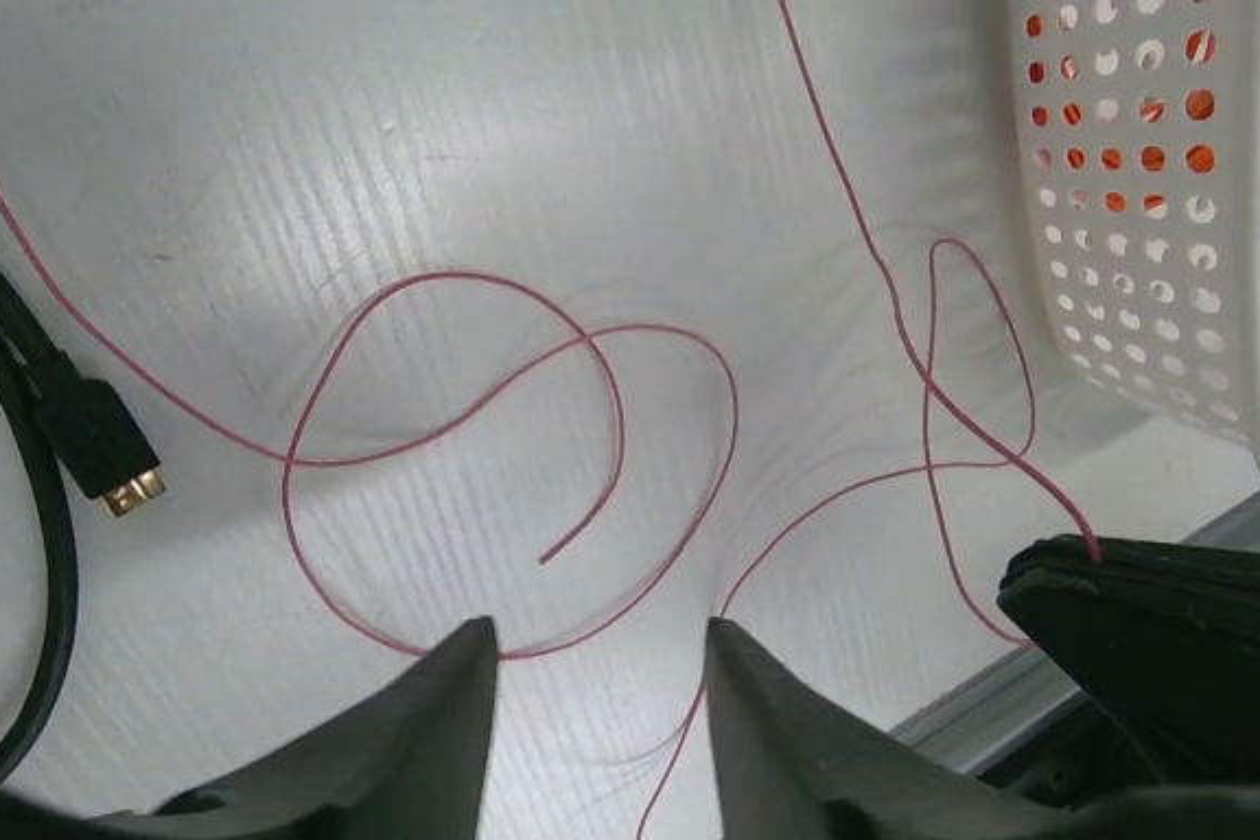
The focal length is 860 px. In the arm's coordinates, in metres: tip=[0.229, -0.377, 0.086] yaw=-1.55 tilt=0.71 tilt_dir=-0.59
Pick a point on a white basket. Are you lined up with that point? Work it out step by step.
White basket: at (1153, 103)
Where the gripper would land if lowered vertically: (467, 521)
Gap right in the image ≈ 0.144 m
Gap up in the image ≈ 0.096 m
Image right, in the arm's axes = (cos(yaw), sin(yaw)) = (cos(-1.55), sin(-1.55)) = (0.021, -1.000)
Image up, in the arm's axes = (-sin(yaw), cos(yaw)) = (1.000, 0.021)
Move = gap right * image right + gap up * image up = 0.144 * (0.021, -1.000) + 0.096 * (1.000, 0.021) = (0.099, -0.142) m
New position = tip + move = (0.229, -0.377) + (0.099, -0.142) = (0.328, -0.519) m
Length of the move = sqrt(0.099^2 + (-0.142)^2) = 0.173 m
Lined up (within 0.02 m)? 0.173 >= 0.02, so no
